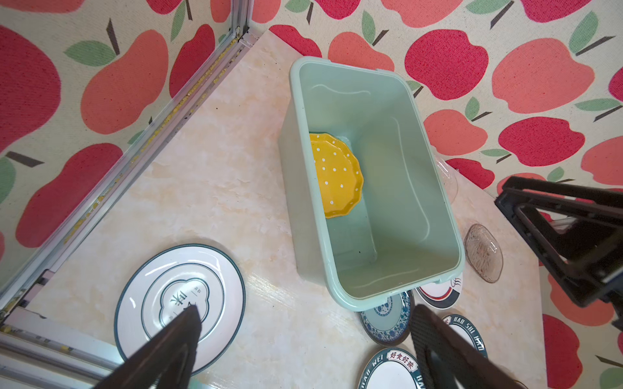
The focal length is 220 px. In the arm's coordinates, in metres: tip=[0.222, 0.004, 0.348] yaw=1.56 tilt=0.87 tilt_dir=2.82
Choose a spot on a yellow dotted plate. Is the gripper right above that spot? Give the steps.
Yellow dotted plate: pixel (336, 175)
Where the gripper would land: (241, 285)
Offset right in the image ≈ 0.203 m
Offset up in the image ≈ 0.226 m
Image right, in the arm's axes = (cos(yaw), sin(yaw)) = (cos(1.56), sin(1.56)) = (0.011, 1.000)
Image up, in the arm's axes = (-sin(yaw), cos(yaw)) = (-1.000, 0.011)
Move = offset right × image right + offset up × image up = 0.203 × (0.011, 1.000) + 0.226 × (-1.000, 0.011) = (-0.224, 0.205) m
Target = tip + move = (0.222, 0.004) + (-0.224, 0.205) = (-0.002, 0.209) m
Distance to move = √((-0.224)² + 0.205²) = 0.304 m
Lined up (within 0.02 m)? 0.304 ≥ 0.02, so no
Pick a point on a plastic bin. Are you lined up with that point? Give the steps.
Plastic bin: pixel (438, 216)
Where the gripper would land: (241, 285)
Offset right in the image ≈ 0.324 m
Offset up in the image ≈ 0.108 m
Image right, in the arm's axes = (cos(yaw), sin(yaw)) = (cos(1.56), sin(1.56)) = (0.011, 1.000)
Image up, in the arm's axes = (-sin(yaw), cos(yaw)) = (-1.000, 0.011)
Move = offset right × image right + offset up × image up = 0.324 × (0.011, 1.000) + 0.108 × (-1.000, 0.011) = (-0.104, 0.325) m
Target = tip + move = (0.222, 0.004) + (-0.104, 0.325) = (0.118, 0.329) m
Distance to move = √((-0.104)² + 0.325²) = 0.341 m
Lined up (within 0.02 m)? 0.341 ≥ 0.02, so no
